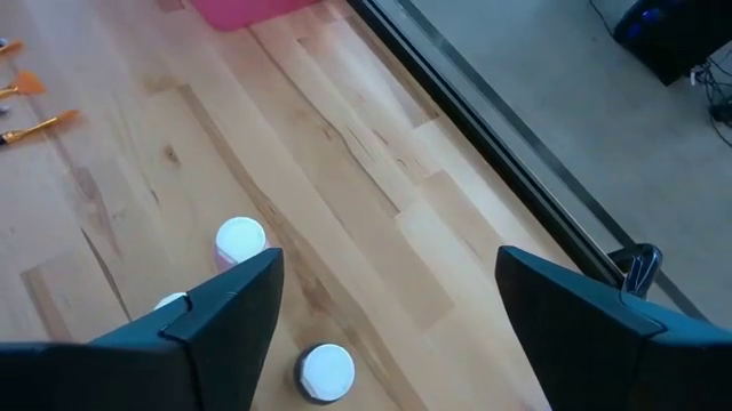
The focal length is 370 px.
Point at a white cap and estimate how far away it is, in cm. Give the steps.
Pixel: (240, 235)
Opposite edges: (217, 250), (262, 227)
Apparent span = √((262 − 217)² + (250 − 227)²) = 51 px
Actual span ≈ 2.7 cm
Distance = focal length × actual span / apparent span = 370 × 2.7 / 51 = 19.6 cm
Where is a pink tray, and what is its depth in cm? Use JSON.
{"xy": [235, 18], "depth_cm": 40.3}
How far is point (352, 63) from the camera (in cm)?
42.5
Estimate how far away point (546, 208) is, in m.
0.38
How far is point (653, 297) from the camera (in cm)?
144.1
